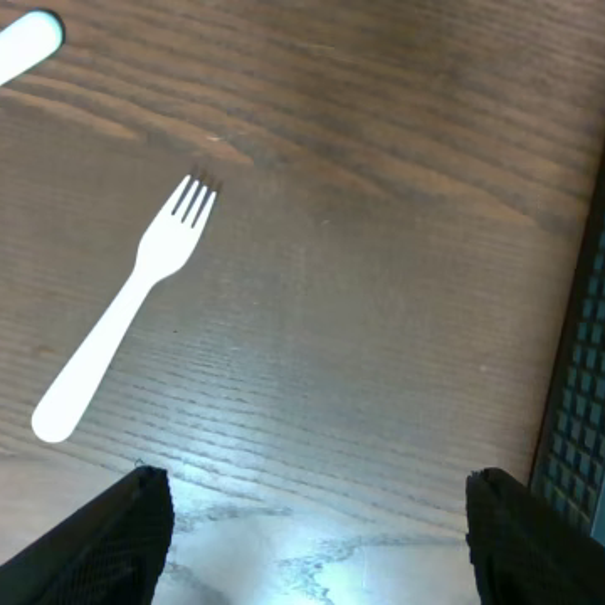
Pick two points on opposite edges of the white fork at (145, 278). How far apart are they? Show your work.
Physical span ≈ 16.2 cm
Edge pixels: (45, 439), (204, 185)
Span in the image = sqrt((204 - 45)^2 + (439 - 185)^2) = 300 px
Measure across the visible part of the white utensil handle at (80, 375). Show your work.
Physical span ≈ 10.2 cm
Edge pixels: (42, 439), (138, 279)
Span in the image = sqrt((138 - 42)^2 + (439 - 279)^2) = 187 px
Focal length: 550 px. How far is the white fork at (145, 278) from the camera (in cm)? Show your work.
Depth = focal length * physical span / span in the image = 550 * 16.2 / 300 = 29.7 cm
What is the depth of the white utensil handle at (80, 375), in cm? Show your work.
Depth = focal length * physical span / span in the image = 550 * 10.2 / 187 = 30.0 cm
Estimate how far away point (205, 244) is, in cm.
29.6
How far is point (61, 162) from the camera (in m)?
0.289
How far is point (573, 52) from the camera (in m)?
0.300
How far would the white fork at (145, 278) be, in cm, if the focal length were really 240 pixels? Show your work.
Depth = focal length * physical span / span in the image = 240 * 16.2 / 300 = 13.0 cm
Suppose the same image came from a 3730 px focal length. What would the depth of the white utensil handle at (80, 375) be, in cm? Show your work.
Depth = focal length * physical span / span in the image = 3730 * 10.2 / 187 = 203.5 cm
